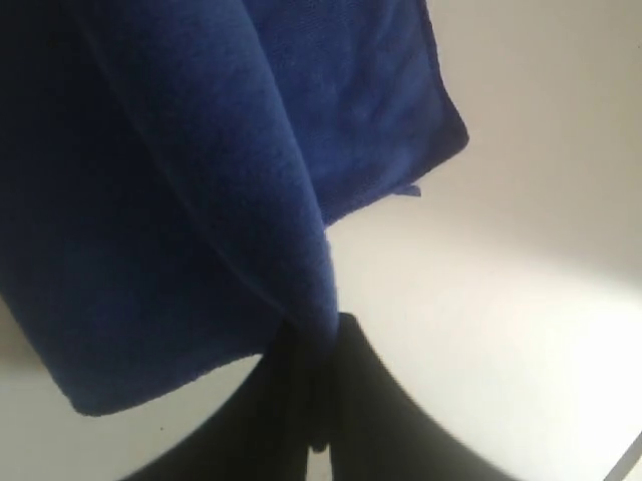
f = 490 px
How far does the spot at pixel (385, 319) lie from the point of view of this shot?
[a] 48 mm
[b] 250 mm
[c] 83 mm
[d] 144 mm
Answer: [b] 250 mm
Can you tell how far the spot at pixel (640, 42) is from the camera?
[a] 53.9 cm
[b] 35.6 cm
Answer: [b] 35.6 cm
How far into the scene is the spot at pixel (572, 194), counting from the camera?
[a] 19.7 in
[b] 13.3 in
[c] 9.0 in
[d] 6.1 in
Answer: [b] 13.3 in
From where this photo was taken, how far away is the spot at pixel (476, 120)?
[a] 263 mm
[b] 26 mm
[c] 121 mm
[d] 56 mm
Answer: [a] 263 mm
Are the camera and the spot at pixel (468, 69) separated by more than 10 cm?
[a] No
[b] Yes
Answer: [b] Yes
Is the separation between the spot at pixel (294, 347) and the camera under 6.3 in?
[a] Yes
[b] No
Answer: [a] Yes
